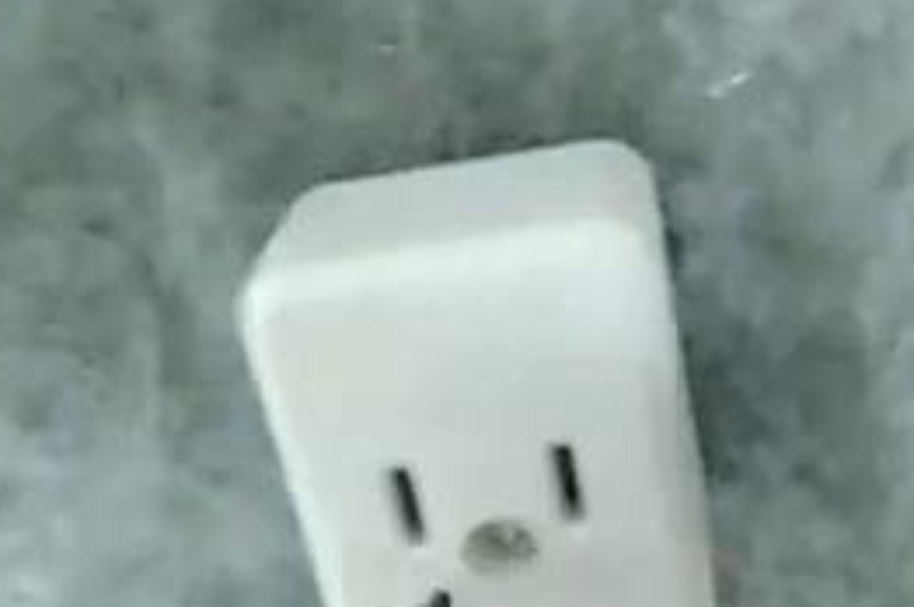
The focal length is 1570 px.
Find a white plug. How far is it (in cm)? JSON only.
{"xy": [462, 343], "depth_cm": 11.5}
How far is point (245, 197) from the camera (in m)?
0.13
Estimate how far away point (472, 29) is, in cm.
12.7
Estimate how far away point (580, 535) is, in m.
0.12
